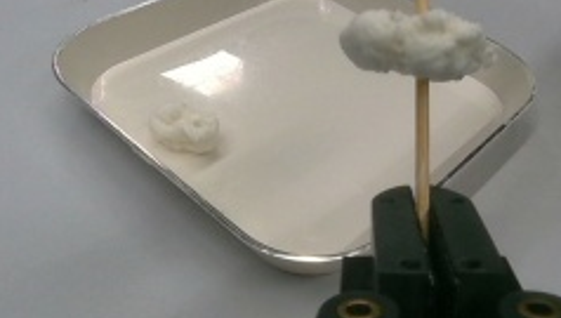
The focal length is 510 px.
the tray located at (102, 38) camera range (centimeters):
22
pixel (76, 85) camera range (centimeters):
21
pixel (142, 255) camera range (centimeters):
16
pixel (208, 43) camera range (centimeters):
24
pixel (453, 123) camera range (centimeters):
21
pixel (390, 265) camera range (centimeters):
8
